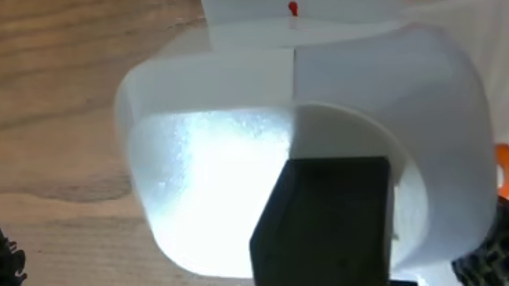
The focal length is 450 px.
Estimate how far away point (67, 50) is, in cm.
15.4
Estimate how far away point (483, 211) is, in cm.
7.1
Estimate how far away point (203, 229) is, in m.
0.090
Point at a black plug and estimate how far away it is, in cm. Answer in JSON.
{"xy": [321, 239], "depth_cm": 5.5}
